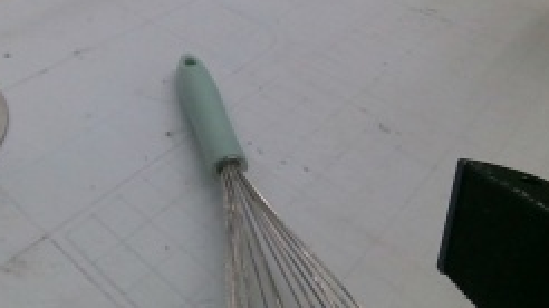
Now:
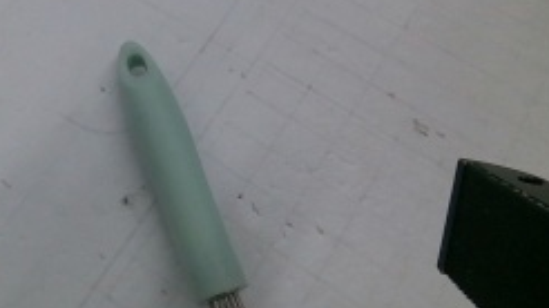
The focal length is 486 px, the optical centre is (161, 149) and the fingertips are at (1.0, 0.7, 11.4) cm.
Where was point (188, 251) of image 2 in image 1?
[208, 140]
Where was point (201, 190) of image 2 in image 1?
[223, 115]
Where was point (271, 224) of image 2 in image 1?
[270, 160]
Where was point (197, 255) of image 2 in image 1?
[212, 138]
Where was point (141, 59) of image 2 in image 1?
[194, 61]
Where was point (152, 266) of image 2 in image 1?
[181, 169]
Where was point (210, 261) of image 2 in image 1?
[223, 142]
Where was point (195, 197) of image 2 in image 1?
[218, 116]
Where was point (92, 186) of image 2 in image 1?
[147, 124]
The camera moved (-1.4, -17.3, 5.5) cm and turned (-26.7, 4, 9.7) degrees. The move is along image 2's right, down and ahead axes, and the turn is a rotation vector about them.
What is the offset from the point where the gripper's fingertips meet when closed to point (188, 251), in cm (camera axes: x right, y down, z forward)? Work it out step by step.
Match in image 1: (208, 140)
Lens distortion: small
With the camera's turn undone = (208, 140) rotated by (26.7, -4, -9.7) degrees = (154, -111)
Shift in y = -111 - 251 = -362 px
Pixels from centre = -111 - 149 = -260 px
Depth = (focal length · move down - pixels from centre · move ahead) / shift = (486 · (-17.3) - (-260) · 5.5) / (-362) = (-8407.8 - (-1430)) / (-362) = -6977.8 / (-362) = 19.3 cm
Right of the camera = (x - centre x) · depth / focal length = (188 - 161) · 19.3 / 486 = 1.1 cm
Down from the camera = (y - centre y) · depth / focal length = (251 - 149) · 19.3 / 486 = 4.1 cm
From the fingertips = (right, down, depth) - fingertips = (1.1, 4.1, 19.3) - (1.0, 0.7, 11.4) = (0.1, 3.4, 7.9) cm
If I closed now, would that point be between the fingertips? no
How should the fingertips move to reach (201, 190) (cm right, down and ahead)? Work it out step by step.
Match in image 1: (223, 115)
Lens distortion: small
With the camera's turn undone = (223, 115) rotated by (26.7, -4, -9.7) degrees = (166, -147)
Shift in y = -147 - 190 = -337 px
Pixels from centre = -147 - 149 = -296 px
Depth = (focal length · move down - pixels from centre · move ahead) / shift = (486 · (-17.3) - (-296) · 5.5) / (-337) = (-8407.8 - (-1628)) / (-337) = -6779.8 / (-337) = 20.1 cm
Right of the camera = (x - centre x) · depth / focal length = (201 - 161) · 20.1 / 486 = 1.7 cm
Down from the camera = (y - centre y) · depth / focal length = (190 - 149) · 20.1 / 486 = 1.7 cm
From the fingertips = (right, down, depth) - fingertips = (1.7, 1.7, 20.1) - (1.0, 0.7, 11.4) = (0.7, 1.0, 8.7) cm
If I closed now, would that point be between the fingertips? no
